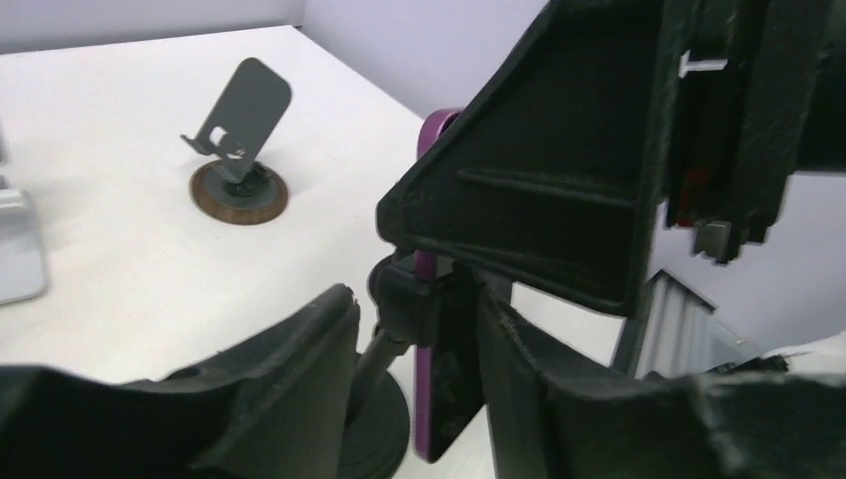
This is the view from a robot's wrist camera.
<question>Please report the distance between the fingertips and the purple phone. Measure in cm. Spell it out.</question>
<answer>four centimetres</answer>
